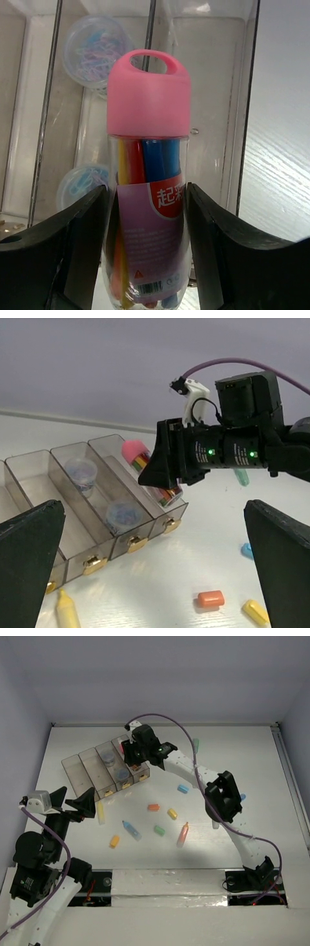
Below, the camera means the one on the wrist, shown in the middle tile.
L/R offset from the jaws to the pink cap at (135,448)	Left 1.7 in
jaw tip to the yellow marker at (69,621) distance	13.0 in
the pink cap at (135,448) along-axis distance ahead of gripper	10.6 in
